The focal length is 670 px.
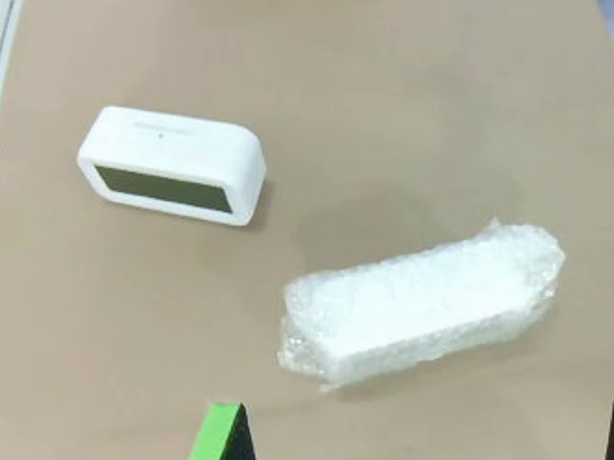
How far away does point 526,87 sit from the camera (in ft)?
1.829

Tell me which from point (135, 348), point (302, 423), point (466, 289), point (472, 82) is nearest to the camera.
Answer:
point (466, 289)

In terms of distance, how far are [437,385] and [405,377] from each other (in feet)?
0.074

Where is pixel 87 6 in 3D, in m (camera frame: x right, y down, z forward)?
(-0.237, -0.231, 0.663)

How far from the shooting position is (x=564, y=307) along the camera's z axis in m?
0.467

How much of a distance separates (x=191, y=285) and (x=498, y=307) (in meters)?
0.234

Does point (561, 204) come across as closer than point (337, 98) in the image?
Yes

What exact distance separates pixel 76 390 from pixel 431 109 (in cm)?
36.5

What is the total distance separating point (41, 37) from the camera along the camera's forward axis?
0.652 meters

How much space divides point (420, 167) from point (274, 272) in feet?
0.471

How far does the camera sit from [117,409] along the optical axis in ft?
1.555

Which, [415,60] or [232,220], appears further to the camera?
[415,60]

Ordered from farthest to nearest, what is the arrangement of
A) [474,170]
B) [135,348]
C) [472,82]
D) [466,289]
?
[472,82] > [474,170] > [135,348] > [466,289]

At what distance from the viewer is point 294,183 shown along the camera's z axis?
539 millimetres

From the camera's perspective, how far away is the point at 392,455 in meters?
0.437

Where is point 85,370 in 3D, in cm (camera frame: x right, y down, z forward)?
(-17.0, 10.5, 49.0)

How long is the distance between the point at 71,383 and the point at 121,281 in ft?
0.291

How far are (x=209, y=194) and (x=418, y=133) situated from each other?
7.11 inches

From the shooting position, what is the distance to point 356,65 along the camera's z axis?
0.585 m

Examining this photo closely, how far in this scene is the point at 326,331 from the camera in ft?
1.315

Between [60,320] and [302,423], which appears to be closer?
[302,423]

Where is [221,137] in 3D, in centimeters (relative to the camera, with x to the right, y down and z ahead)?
(-6.3, -6.6, 48.1)

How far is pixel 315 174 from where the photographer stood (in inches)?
21.30
